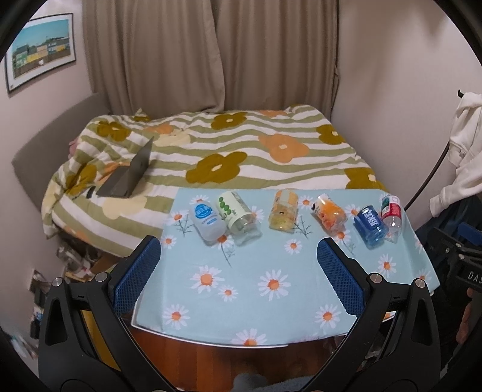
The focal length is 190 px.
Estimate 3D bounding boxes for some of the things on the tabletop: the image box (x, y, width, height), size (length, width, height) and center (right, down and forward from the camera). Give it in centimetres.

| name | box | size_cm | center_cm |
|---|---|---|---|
| blue plastic bottle | [354, 205, 35, 44] | [8.8, 4.9, 6.3] | [31.5, 8.4, 36.9] |
| clear plastic bottle | [190, 201, 37, 42] | [7.6, 5.3, 6.0] | [-7.5, 6.2, 40.1] |
| clear plastic bottle | [312, 194, 35, 39] | [9.2, 5.6, 5.8] | [20.8, 5.3, 40.5] |
| clear plastic bottle | [216, 191, 45, 55] | [10.4, 6.3, 6.1] | [-1.1, 5.0, 41.0] |
| yellow plastic bottle | [268, 189, 30, 43] | [7.3, 6.0, 5.9] | [9.8, 3.6, 42.4] |

